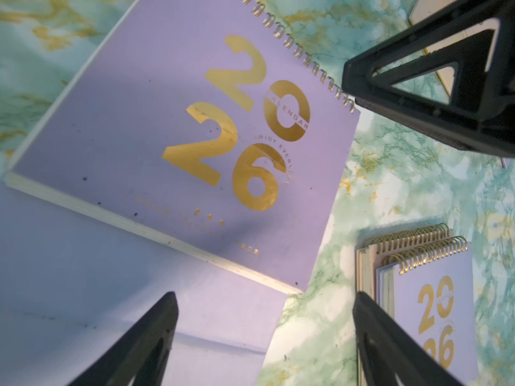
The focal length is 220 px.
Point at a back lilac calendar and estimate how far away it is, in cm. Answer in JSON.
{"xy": [191, 142], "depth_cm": 11.0}
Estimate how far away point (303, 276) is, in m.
0.14
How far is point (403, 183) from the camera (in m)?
0.23
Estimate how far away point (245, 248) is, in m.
0.12
